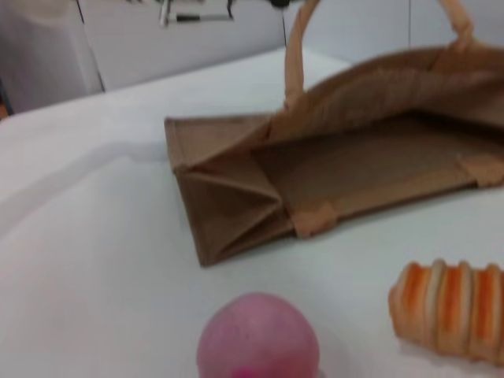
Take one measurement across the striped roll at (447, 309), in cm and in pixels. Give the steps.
Physical size ~ 5.5 cm
Endpoints: (443, 354), (452, 265)
Size in the image = sqrt((452 - 443)**2 + (354 - 265)**2) = 89 px
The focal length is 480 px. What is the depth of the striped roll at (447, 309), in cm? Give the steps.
Depth = focal length * physical size / size in the image = 480 * 5.5 / 89 = 29.7 cm
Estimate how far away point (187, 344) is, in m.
0.335
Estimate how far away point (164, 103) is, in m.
0.784
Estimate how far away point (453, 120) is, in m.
0.549
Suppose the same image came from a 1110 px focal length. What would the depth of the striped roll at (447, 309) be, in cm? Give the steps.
Depth = focal length * physical size / size in the image = 1110 * 5.5 / 89 = 68.6 cm
